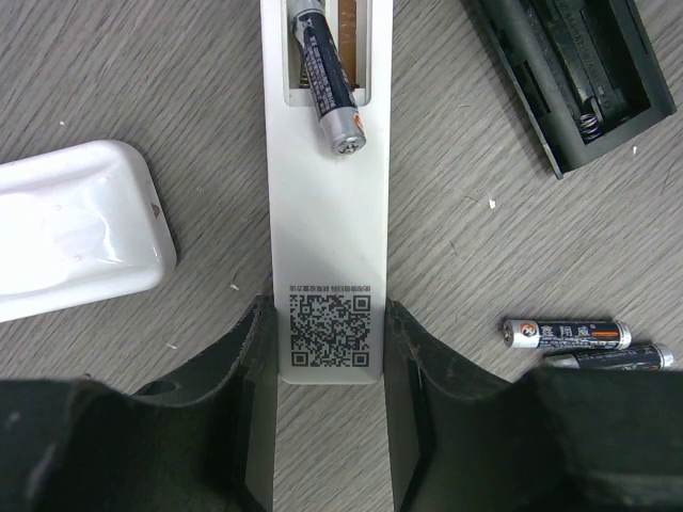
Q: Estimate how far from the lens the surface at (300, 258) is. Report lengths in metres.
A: 0.126
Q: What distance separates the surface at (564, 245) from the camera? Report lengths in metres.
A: 0.147
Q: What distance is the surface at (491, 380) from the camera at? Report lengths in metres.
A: 0.076
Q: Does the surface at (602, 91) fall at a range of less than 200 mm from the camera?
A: Yes
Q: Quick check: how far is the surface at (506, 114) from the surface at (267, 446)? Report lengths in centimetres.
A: 12.3
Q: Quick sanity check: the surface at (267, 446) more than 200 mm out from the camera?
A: No
